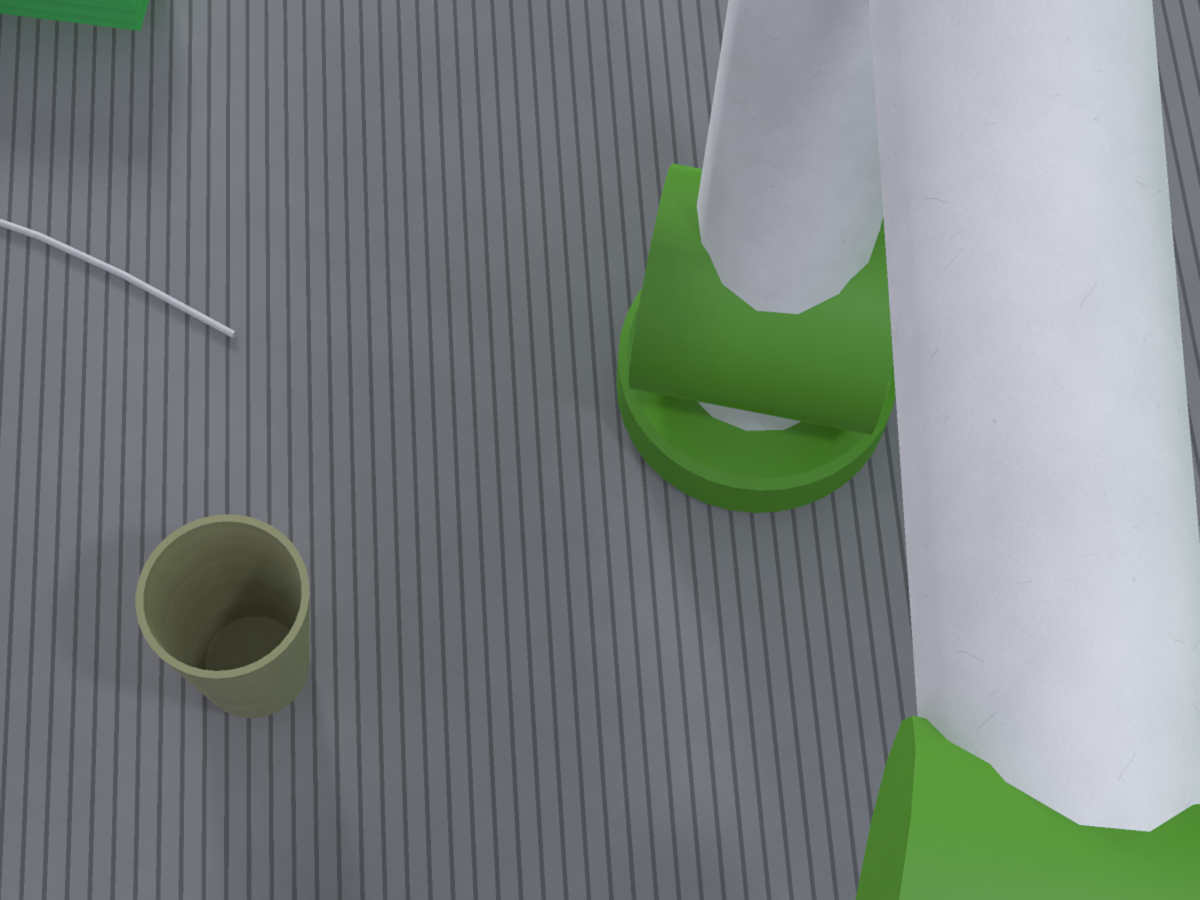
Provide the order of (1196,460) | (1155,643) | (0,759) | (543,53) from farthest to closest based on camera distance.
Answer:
(543,53) > (1196,460) > (0,759) > (1155,643)

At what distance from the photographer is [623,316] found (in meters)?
0.96

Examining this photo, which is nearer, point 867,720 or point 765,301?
point 765,301

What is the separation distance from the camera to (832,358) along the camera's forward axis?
0.82 metres

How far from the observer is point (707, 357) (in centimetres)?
83.1

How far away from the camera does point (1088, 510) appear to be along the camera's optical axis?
19.38 inches

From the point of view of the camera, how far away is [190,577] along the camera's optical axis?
0.84 m

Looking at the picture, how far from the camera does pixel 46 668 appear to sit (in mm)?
890

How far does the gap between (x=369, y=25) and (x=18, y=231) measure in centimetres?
20.0

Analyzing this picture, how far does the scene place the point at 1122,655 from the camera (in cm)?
48.8

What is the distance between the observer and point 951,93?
513 mm

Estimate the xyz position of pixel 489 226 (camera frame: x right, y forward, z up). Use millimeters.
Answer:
(-53, 980, 107)

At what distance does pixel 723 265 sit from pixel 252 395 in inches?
9.84

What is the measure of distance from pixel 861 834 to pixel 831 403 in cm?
18.5

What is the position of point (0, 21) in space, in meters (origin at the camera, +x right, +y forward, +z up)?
(-0.298, 1.020, 0.213)

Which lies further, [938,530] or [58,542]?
[58,542]

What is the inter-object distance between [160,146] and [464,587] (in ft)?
0.89
